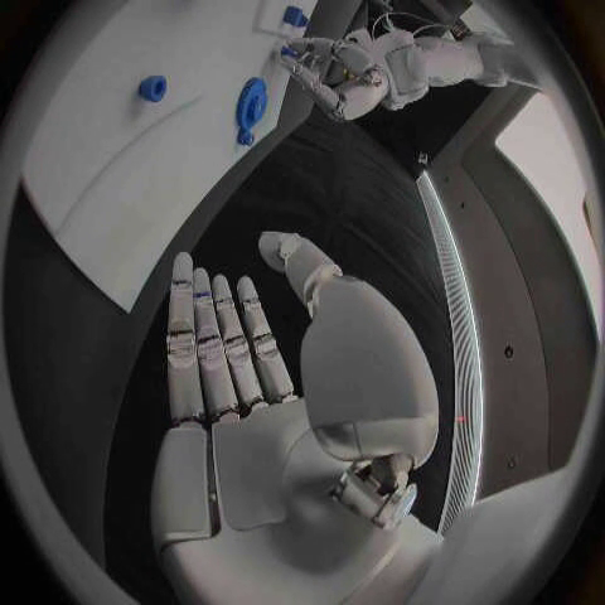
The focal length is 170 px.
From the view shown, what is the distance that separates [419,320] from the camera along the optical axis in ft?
3.337

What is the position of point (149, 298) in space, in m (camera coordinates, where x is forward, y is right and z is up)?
(0.171, -0.195, 0.004)

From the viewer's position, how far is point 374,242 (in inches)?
41.31

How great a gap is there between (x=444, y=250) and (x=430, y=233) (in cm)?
24.1

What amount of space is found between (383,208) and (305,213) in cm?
83.7

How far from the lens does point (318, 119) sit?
55.86 inches

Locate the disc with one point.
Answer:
(251, 103)

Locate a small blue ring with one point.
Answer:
(151, 86)

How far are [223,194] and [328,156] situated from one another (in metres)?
1.271

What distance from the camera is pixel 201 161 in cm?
14.8

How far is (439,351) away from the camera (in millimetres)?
1044

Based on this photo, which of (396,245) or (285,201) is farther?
(396,245)

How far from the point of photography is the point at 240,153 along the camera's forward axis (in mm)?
224

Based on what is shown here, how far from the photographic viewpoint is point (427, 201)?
75.25 inches

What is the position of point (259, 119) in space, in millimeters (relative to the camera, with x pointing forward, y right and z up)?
(181, -55, 205)

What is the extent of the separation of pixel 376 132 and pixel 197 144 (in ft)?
9.956

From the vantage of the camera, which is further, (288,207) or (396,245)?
(396,245)

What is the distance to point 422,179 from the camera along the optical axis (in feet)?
6.807
